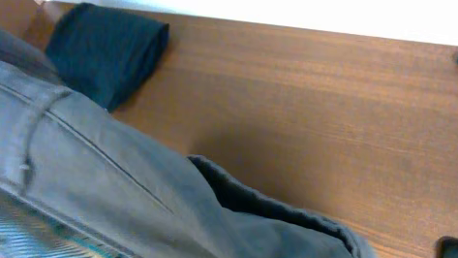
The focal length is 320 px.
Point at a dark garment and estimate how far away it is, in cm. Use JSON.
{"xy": [107, 43], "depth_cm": 71.1}
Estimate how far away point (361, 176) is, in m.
0.555
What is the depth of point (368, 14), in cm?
60.4
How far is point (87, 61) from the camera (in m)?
0.704
